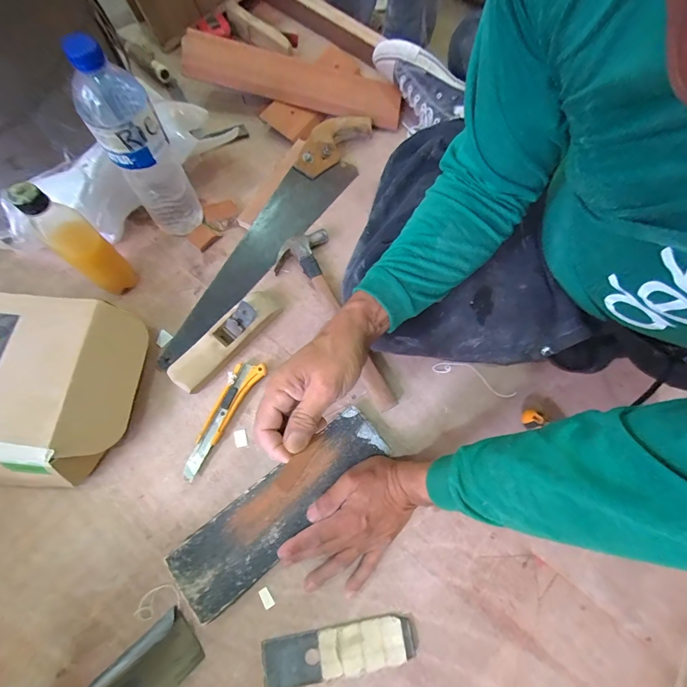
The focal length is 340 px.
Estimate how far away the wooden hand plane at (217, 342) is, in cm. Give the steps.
Edges: (176, 384), (272, 295)
Real size parallel to the image plane ≈ 19.1 cm
Size in pixels = √((272 - 176)² + (384 - 295)²) = 131 px
Depth = focal length × real size / size in pixels = 340 × 19.1 / 131 = 49.6 cm
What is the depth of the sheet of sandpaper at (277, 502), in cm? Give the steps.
Edges: (182, 594), (376, 432)
Real size parallel to the image plane ≈ 32.4 cm
Size in pixels = √((376 - 182)² + (594 - 432)²) = 253 px
Depth = focal length × real size / size in pixels = 340 × 32.4 / 253 = 43.5 cm
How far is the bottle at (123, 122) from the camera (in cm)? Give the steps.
Edges: (67, 34), (196, 228)
Real size parallel to the image plane ≈ 30.4 cm
Size in pixels = √((196 - 67)² + (228 - 34)²) = 233 px
Depth = focal length × real size / size in pixels = 340 × 30.4 / 233 = 44.4 cm
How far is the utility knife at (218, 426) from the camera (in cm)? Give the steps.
Edges: (263, 363), (184, 478)
Real size parallel to the image plane ≈ 19.4 cm
Size in pixels = √((263 - 184)² + (478 - 363)²) = 140 px
Depth = focal length × real size / size in pixels = 340 × 19.4 / 140 = 47.1 cm
